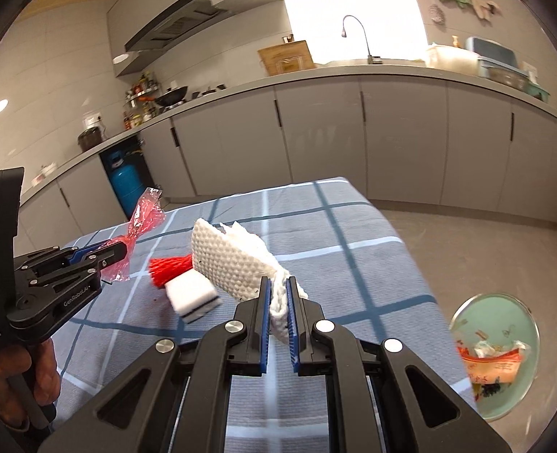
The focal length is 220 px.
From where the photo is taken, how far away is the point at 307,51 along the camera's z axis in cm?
112.9

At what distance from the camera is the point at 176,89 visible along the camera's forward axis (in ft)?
4.710

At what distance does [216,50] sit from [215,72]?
0.208m

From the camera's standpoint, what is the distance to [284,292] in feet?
0.382

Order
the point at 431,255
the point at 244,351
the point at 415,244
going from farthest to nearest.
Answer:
1. the point at 415,244
2. the point at 431,255
3. the point at 244,351

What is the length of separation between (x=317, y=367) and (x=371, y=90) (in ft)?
3.566

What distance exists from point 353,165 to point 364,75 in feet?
1.544

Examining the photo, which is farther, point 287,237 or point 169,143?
point 169,143

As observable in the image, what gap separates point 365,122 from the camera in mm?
923

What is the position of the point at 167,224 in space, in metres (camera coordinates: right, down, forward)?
(-0.238, -0.006, 0.436)

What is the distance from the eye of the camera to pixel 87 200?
1175mm

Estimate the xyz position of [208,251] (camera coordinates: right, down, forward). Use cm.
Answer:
(-4.5, 1.6, 13.7)

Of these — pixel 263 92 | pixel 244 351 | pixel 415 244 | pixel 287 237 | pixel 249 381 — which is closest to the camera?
pixel 244 351

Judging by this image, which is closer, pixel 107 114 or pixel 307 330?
pixel 307 330

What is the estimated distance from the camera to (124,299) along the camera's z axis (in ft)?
0.887

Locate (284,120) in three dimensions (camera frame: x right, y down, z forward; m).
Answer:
(0.032, -0.554, 1.079)

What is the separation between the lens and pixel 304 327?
7.6 cm

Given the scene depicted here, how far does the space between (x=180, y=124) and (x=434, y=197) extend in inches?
64.86

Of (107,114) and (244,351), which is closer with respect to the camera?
(244,351)

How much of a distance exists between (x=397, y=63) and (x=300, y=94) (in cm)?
82.2

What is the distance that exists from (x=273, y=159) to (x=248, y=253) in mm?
1185

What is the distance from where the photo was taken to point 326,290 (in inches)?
9.32

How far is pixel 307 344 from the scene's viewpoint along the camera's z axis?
0.069 m
